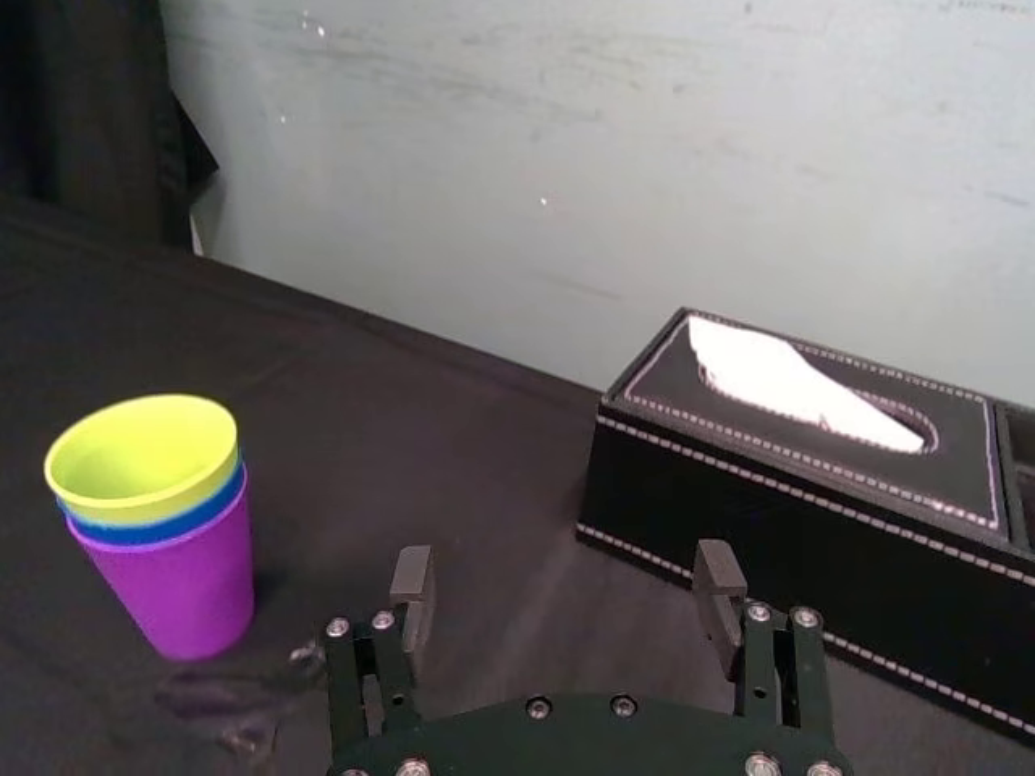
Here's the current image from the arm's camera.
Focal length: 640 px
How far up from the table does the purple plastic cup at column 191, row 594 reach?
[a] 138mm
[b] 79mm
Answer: [b]
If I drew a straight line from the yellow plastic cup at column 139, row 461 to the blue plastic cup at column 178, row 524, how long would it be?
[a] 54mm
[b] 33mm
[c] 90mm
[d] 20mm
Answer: [a]
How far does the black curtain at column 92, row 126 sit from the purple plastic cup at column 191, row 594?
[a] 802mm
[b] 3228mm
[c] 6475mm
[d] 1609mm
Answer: [a]
